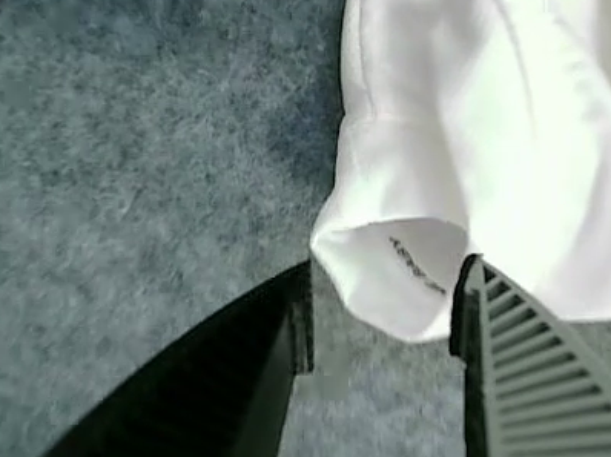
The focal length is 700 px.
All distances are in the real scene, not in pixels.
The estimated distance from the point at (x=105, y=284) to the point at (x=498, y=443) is 118 mm.
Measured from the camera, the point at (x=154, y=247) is 173 mm away.
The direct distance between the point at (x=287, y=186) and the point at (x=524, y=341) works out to 78 mm.
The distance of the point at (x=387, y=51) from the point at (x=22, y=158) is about 89 mm.
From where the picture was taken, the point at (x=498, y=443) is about 86 mm away.
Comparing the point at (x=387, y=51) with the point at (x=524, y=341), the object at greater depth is the point at (x=387, y=51).
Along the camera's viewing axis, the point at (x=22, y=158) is 166 mm out.
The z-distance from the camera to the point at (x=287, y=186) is 169 mm.
